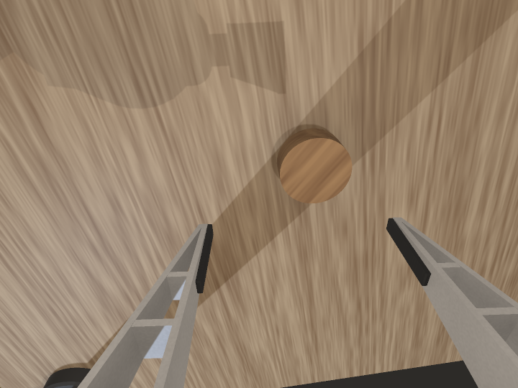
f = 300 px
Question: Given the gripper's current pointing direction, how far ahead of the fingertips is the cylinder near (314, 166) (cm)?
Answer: 11.5 cm

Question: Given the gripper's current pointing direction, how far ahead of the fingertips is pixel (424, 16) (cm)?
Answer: 14.1 cm

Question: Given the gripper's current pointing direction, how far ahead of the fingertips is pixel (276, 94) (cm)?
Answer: 13.7 cm

